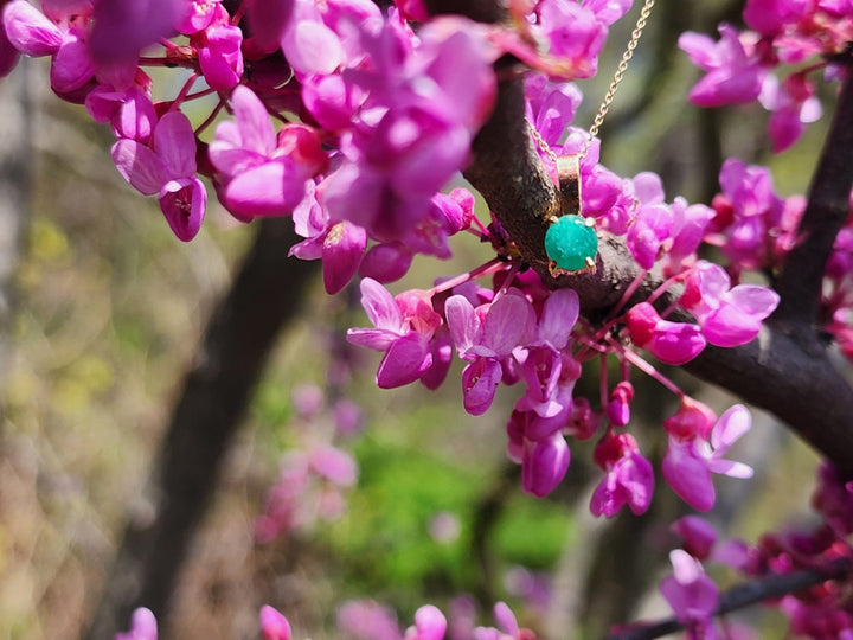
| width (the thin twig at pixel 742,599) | 0.3 cm |
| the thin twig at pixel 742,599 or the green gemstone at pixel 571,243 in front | the green gemstone |
